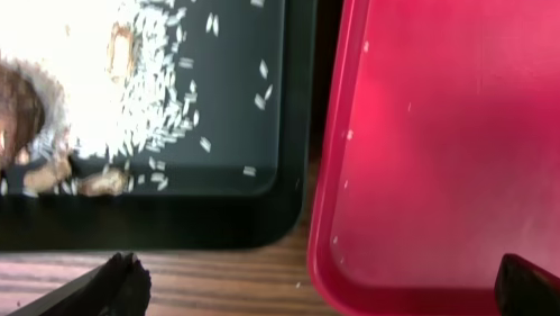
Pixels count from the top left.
Question: Please say if the black tray at (x=238, y=211) is on the left or right of the tool.
Answer: left

